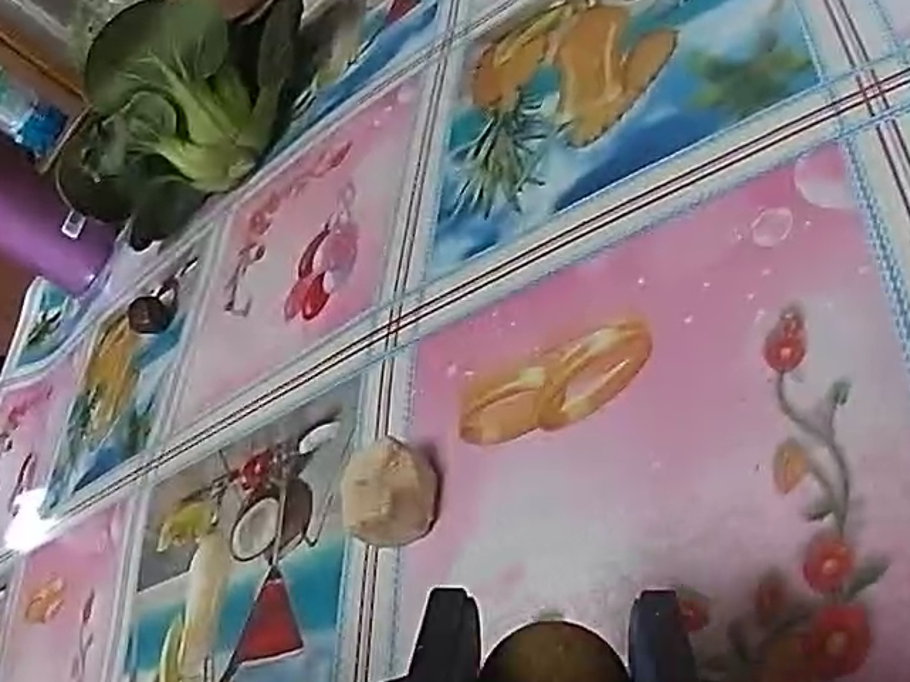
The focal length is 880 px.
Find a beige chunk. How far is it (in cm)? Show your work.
Position in the image: (385, 482)
Edges: (388, 438), (388, 546)
Span in the image = 546 - 438 = 108 px
Actual span: about 2.6 cm
Depth = focal length * actual span / span in the image = 880 * 2.6 / 108 = 21.2 cm
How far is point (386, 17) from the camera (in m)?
0.403
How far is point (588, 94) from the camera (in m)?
0.249
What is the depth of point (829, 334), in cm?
15.9
